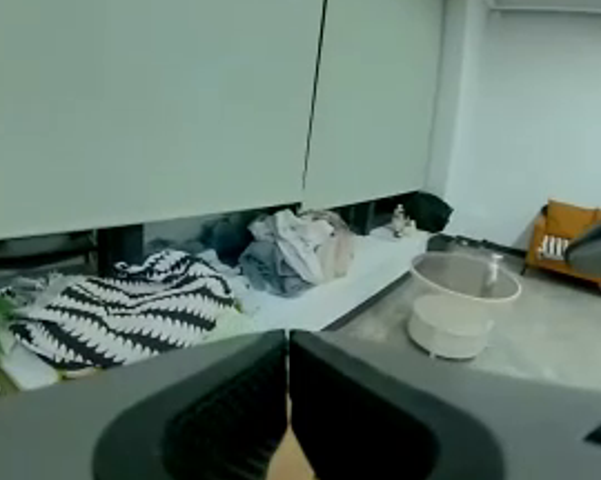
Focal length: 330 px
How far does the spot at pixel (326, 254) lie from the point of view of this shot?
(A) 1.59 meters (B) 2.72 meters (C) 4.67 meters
A
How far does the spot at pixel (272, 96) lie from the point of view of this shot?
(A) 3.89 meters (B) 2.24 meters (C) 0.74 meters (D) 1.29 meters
D
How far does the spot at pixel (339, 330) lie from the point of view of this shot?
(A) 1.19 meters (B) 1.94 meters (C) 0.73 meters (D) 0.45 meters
B
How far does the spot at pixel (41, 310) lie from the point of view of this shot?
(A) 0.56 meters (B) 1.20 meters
A
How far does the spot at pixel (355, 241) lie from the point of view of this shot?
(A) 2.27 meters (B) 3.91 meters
A
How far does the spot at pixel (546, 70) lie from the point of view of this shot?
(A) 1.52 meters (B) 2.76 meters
B
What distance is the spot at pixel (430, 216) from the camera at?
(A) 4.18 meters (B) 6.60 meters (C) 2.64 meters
C
